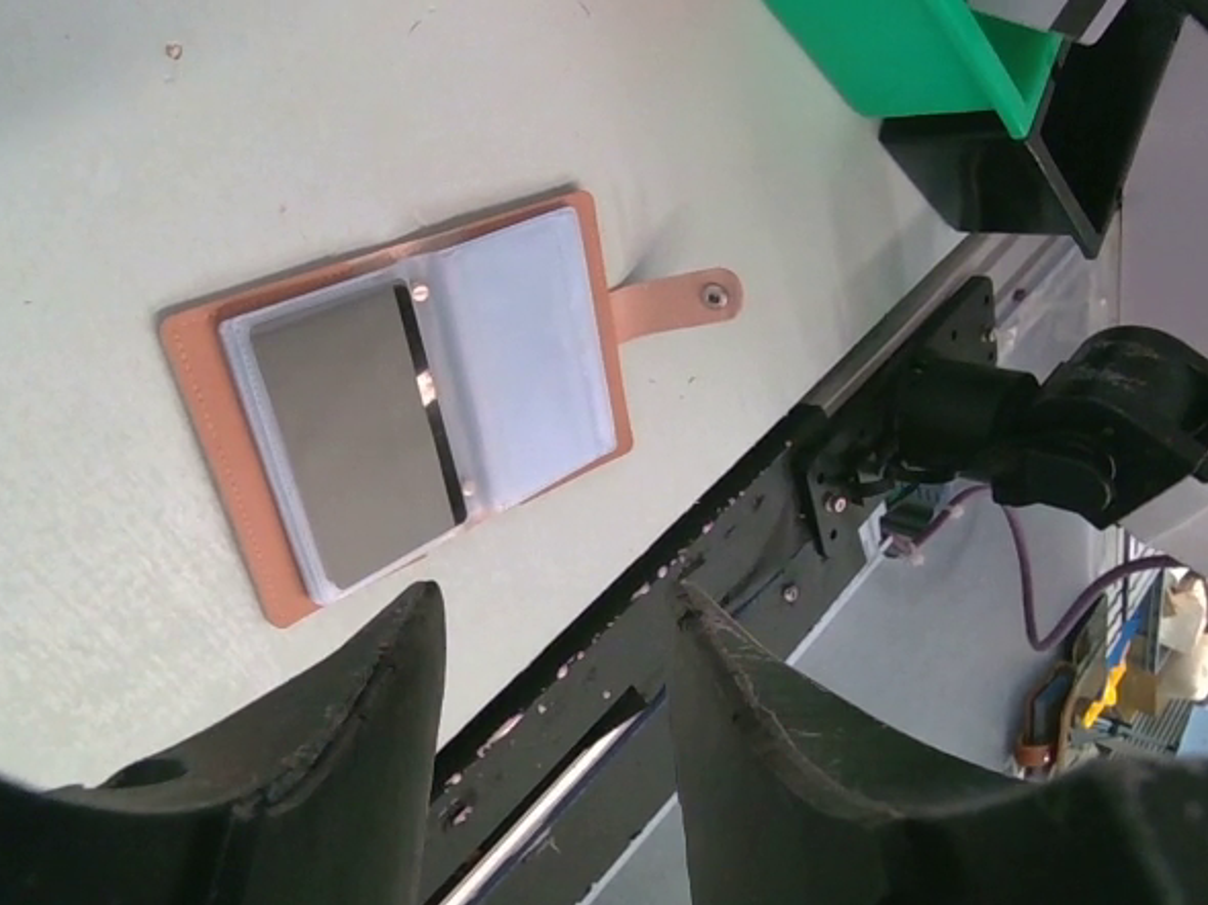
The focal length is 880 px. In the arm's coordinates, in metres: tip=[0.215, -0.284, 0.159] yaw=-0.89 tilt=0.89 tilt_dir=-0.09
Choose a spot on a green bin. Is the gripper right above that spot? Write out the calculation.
Green bin: at (916, 60)
Where the gripper would land: (227, 448)
Error right in the image ≈ 0.279 m
Error up in the image ≈ 0.128 m
Image right, in the arm's axes = (cos(yaw), sin(yaw)) = (cos(-0.89), sin(-0.89)) = (0.629, -0.777)
Image up, in the arm's axes = (-sin(yaw), cos(yaw)) = (0.777, 0.629)
Move = error right × image right + error up × image up = 0.279 × (0.629, -0.777) + 0.128 × (0.777, 0.629) = (0.275, -0.136) m
New position = tip + move = (0.215, -0.284) + (0.275, -0.136) = (0.490, -0.420) m
Distance to move = √(0.275² + (-0.136)²) = 0.307 m
Lined up (within 0.02 m)? 0.307 ≥ 0.02, so no
